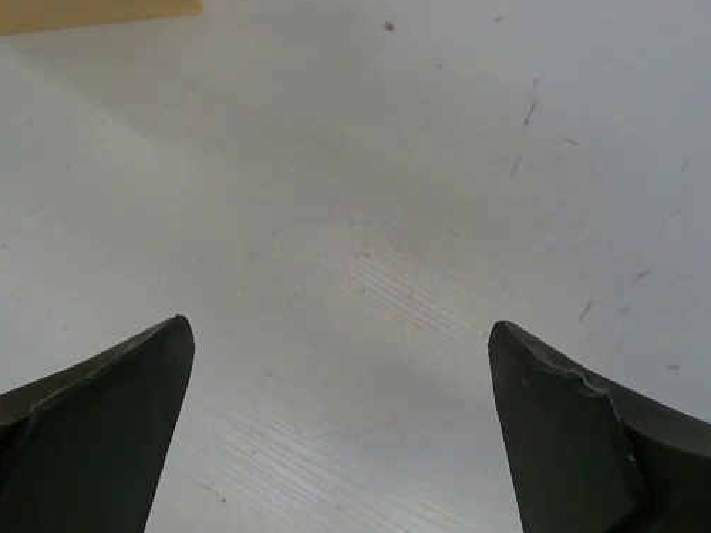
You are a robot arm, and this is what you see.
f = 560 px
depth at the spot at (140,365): 116 millimetres.
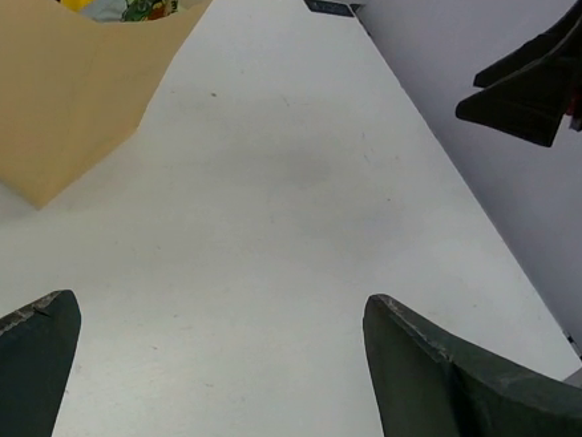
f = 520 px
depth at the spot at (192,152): 571 millimetres.
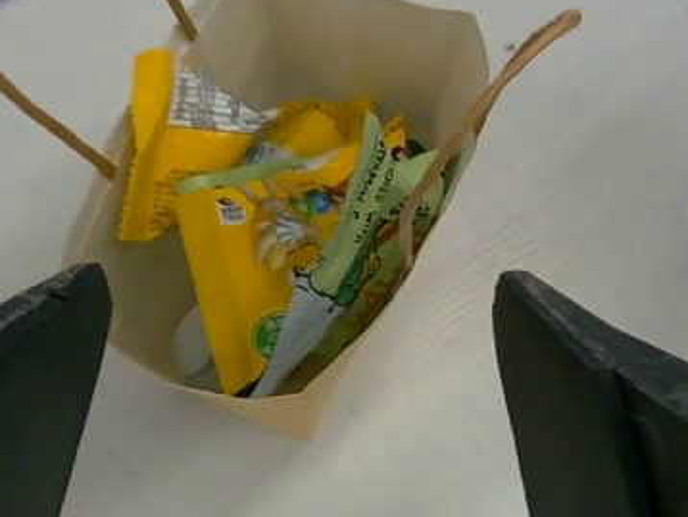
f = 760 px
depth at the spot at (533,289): 131 millimetres.
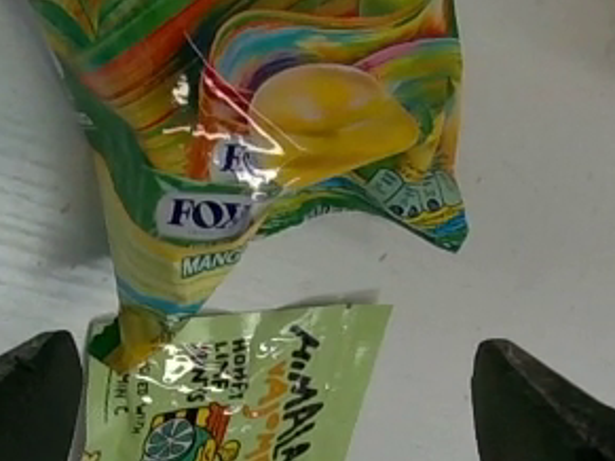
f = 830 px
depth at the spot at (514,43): 284 millimetres.
